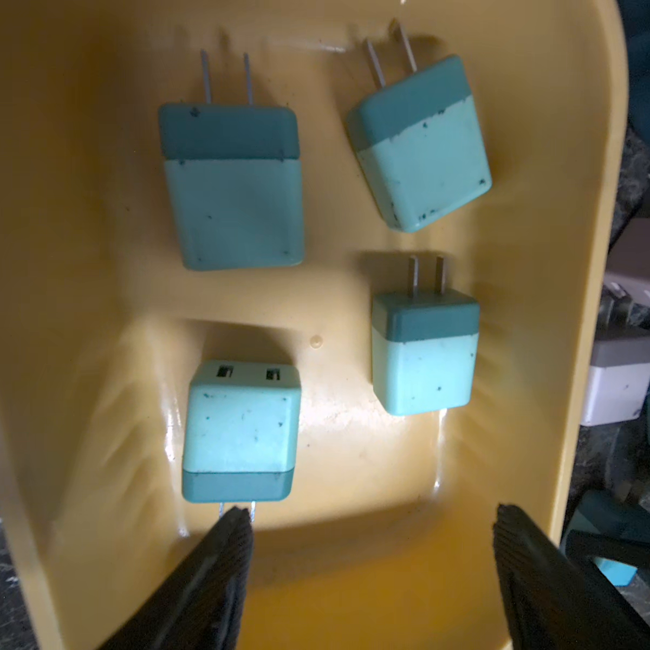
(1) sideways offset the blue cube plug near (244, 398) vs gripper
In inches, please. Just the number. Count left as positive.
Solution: 2
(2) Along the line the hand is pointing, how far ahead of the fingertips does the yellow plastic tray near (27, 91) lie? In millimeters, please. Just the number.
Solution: 45
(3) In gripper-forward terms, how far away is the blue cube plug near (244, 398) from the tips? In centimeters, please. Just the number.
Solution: 4
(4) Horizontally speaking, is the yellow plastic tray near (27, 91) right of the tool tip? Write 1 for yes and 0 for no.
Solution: 0
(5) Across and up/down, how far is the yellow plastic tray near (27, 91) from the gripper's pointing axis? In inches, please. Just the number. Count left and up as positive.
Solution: 3, 4
